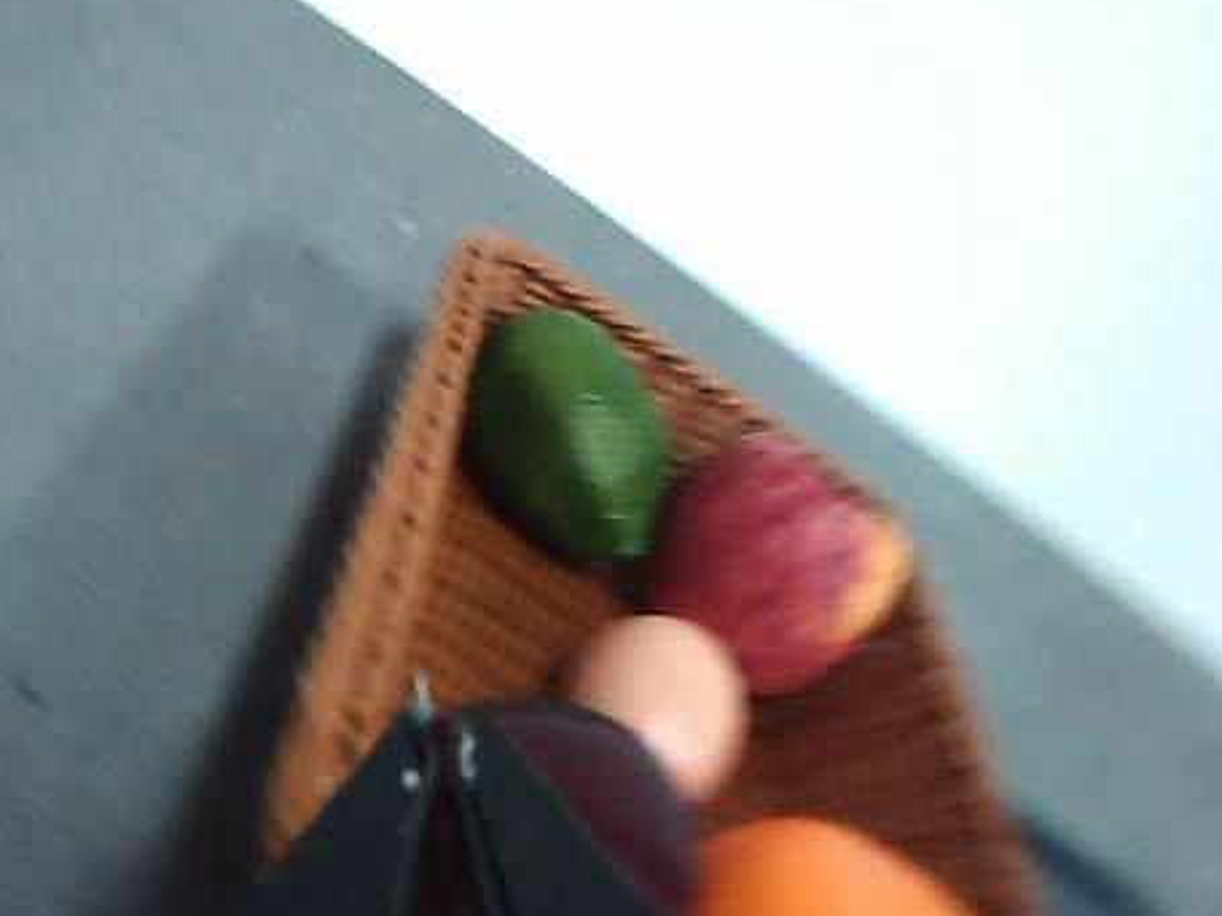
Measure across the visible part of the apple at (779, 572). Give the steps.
Real span: about 7.0 cm
Opposite edges: (677, 489), (863, 640)
Span in pixels = sqrt((863 - 677)^2 + (640 - 489)^2) = 240 px
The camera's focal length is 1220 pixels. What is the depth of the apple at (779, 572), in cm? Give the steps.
Depth = focal length * real span / span in pixels = 1220 * 7.0 / 240 = 35.6 cm
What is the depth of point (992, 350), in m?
0.74
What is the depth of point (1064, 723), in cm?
57.4
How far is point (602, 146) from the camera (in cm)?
70.4
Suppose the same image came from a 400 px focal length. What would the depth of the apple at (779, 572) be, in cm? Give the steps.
Depth = focal length * real span / span in pixels = 400 * 7.0 / 240 = 11.7 cm
